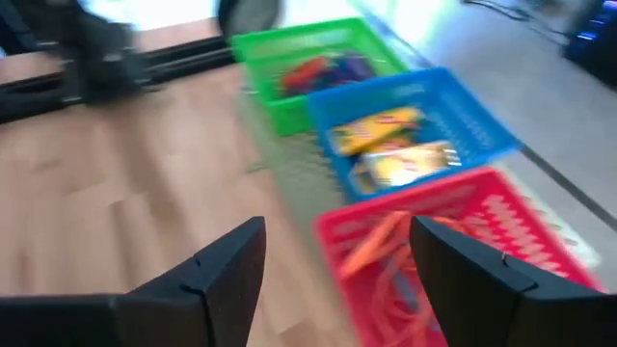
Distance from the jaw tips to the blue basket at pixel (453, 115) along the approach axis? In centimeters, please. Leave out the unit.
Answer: 20.9
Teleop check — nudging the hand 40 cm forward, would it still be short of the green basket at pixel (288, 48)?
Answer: No
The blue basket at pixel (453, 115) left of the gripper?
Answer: No
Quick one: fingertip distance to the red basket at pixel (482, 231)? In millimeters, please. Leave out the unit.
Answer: 188
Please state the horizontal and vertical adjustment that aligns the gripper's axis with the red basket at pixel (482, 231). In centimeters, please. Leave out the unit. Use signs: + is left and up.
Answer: (-12.3, -7.6)
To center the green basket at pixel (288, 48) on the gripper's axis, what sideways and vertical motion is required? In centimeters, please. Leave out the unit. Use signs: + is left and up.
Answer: (+4.1, +6.3)
